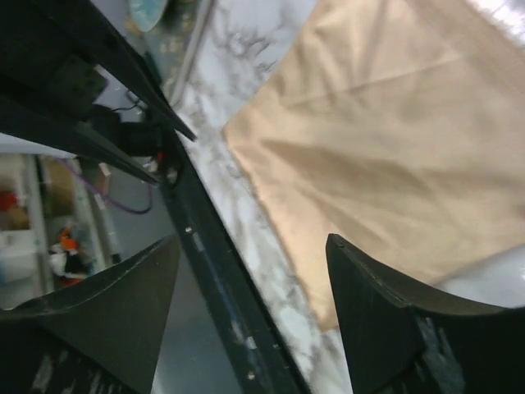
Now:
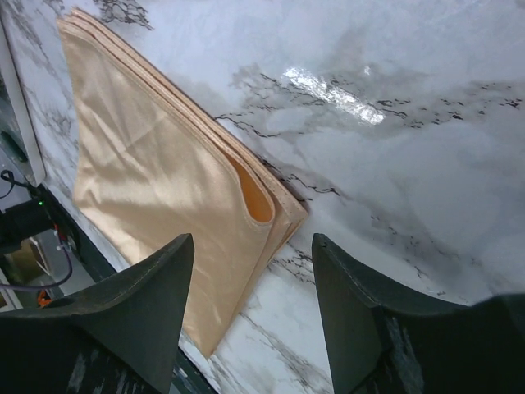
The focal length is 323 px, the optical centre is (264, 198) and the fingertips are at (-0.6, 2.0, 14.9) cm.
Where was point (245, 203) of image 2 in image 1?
out of view
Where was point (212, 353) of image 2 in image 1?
[332, 327]
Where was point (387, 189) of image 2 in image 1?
out of view
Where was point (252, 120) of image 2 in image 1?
out of view
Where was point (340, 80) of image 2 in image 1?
out of view
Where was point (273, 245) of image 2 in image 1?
out of view
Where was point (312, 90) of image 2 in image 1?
out of view
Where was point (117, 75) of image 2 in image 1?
[400, 8]
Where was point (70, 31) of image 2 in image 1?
out of view
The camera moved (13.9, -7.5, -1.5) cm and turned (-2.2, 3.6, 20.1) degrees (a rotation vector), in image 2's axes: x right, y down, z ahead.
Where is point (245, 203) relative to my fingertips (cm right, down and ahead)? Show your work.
Match in image 1: out of view, so can't triangulate
Depth ≈ 19.0 cm
Right of the camera = (x − centre x) × depth ÷ focal length = (245 − 264) × 19.0 ÷ 323 = -1.1 cm
Down from the camera = (y − centre y) × depth ÷ focal length = (203 − 198) × 19.0 ÷ 323 = 0.3 cm
From the fingertips = (right, down, depth) − fingertips = (-1.1, 0.3, 19.0) − (-0.6, 2.0, 14.9) = (-0.5, -1.7, 4.1) cm
If I closed now, would that point be between the fingertips? no
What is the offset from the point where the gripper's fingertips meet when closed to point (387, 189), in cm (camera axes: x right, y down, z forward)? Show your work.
Match in image 1: out of view, so can't triangulate
Depth ≈ 13.5 cm
Right of the camera = (x − centre x) × depth ÷ focal length = (387 − 264) × 13.5 ÷ 323 = 5.1 cm
Down from the camera = (y − centre y) × depth ÷ focal length = (189 − 198) × 13.5 ÷ 323 = -0.4 cm
From the fingertips = (right, down, depth) − fingertips = (5.1, -0.4, 13.5) − (-0.6, 2.0, 14.9) = (5.7, -2.4, -1.4) cm
If I closed now, would that point be between the fingertips? no
